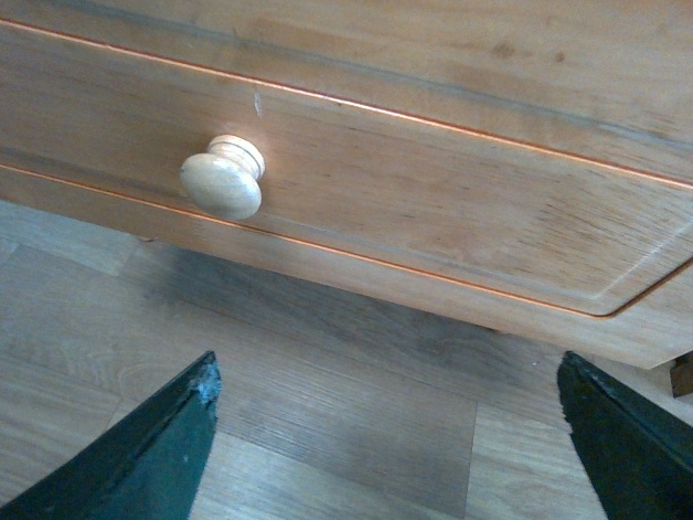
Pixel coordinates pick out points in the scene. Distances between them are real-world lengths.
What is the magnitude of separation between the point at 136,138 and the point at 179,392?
97 millimetres

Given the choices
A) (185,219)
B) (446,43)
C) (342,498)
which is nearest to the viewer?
(446,43)

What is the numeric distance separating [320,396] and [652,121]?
1.284 ft

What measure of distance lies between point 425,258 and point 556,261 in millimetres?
45

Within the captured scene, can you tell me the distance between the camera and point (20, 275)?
485mm

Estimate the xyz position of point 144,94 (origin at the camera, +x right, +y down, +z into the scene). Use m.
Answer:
(-0.059, -0.049, 0.128)

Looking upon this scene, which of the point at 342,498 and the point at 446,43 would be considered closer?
the point at 446,43

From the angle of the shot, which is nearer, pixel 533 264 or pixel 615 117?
pixel 615 117

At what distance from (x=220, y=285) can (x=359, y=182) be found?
0.390 metres

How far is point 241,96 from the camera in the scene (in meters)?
0.121

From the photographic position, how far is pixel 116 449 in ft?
0.224

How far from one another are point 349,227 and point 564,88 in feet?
0.265

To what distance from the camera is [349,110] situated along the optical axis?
0.118 meters

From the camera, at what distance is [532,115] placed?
108mm

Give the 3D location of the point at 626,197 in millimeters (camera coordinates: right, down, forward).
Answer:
(78, -18, 122)

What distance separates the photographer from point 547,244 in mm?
144

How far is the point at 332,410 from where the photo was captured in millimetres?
435

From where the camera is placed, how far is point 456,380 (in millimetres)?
461

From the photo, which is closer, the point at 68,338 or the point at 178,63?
the point at 178,63

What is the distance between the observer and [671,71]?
9.3 cm

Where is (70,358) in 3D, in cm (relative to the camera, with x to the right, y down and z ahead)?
(-28.1, 10.0, 44.2)

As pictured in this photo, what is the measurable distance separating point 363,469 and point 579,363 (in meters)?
0.366

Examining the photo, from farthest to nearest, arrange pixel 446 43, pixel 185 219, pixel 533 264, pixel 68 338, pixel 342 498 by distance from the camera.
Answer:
pixel 68 338
pixel 342 498
pixel 185 219
pixel 533 264
pixel 446 43
